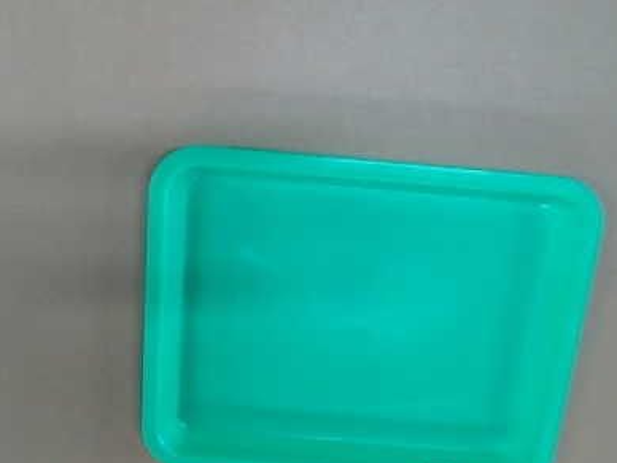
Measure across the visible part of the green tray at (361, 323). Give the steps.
Physical size ≈ 33.0 cm
Opposite edges: (146, 304), (577, 340)
Size in pixels = sqrt((577 - 146)^2 + (340 - 304)^2) = 433 px
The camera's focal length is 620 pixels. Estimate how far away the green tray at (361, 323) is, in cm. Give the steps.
Depth = focal length * physical size / size in pixels = 620 * 33.0 / 433 = 47.3 cm
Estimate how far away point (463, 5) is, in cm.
43.4
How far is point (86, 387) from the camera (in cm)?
51.2
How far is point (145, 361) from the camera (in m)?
0.480
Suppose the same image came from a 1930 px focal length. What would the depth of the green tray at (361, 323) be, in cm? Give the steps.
Depth = focal length * physical size / size in pixels = 1930 * 33.0 / 433 = 147.1 cm
